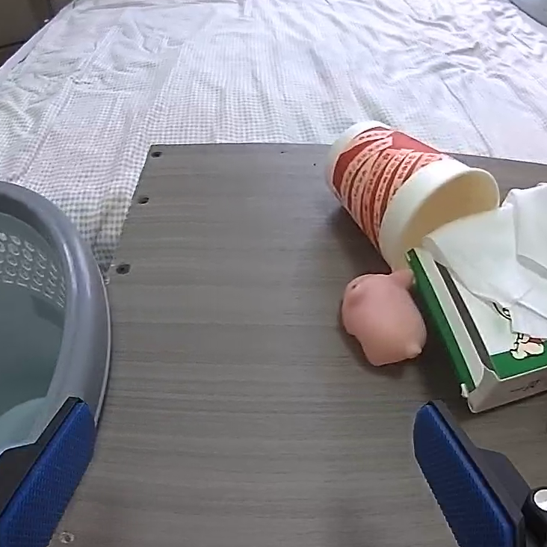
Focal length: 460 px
Question: A crop window starts centred on the image; to move it farther from the pink pig toy, should it slide right or left?
Answer: left

Question: If the pink pig toy were knocked straight sideways toward the farther of the photo's left and right edges, which edge would it head for, right or left?
Answer: left

Question: Suppose the photo fades out column by column, beginning on the right. Is the red-and-white paper cup gone before the middle of the picture?
Answer: yes

Question: If the red-and-white paper cup were nudged toward the picture's centre line, which way would it travel, left or right?
Answer: left

